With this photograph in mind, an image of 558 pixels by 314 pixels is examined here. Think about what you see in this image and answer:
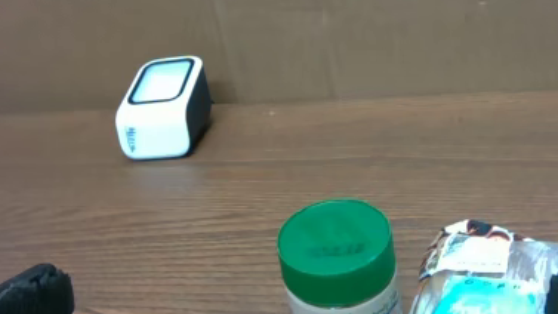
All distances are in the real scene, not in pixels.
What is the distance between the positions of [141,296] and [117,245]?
0.082 metres

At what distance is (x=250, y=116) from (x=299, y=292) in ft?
1.381

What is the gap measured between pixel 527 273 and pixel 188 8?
547 millimetres

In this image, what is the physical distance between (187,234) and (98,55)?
431 millimetres

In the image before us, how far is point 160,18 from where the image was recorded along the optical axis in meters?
0.683

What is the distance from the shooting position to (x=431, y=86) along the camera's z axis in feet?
1.981

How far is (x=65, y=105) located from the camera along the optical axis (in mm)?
836

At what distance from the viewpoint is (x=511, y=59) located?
1.819 feet

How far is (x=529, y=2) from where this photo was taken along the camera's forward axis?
1.689 feet

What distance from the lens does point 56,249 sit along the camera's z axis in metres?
0.469

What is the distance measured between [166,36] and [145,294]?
419 millimetres

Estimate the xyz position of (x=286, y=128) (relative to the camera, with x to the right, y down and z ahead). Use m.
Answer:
(0.011, -0.037, 0.603)

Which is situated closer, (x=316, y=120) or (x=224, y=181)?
(x=224, y=181)

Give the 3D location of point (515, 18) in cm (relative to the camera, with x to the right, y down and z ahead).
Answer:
(27.7, -16.1, 52.8)

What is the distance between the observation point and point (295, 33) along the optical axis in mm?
627

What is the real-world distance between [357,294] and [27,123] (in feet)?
2.355

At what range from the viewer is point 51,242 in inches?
18.95

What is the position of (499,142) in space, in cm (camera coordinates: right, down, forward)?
(22.5, -1.4, 47.3)

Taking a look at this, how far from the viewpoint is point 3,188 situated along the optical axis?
23.82 inches

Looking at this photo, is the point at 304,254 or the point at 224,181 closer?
the point at 304,254

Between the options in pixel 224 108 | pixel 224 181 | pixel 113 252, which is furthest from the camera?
pixel 224 108

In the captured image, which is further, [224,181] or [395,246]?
[224,181]

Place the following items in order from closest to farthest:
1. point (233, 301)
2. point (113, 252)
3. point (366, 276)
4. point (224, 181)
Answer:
1. point (366, 276)
2. point (233, 301)
3. point (113, 252)
4. point (224, 181)
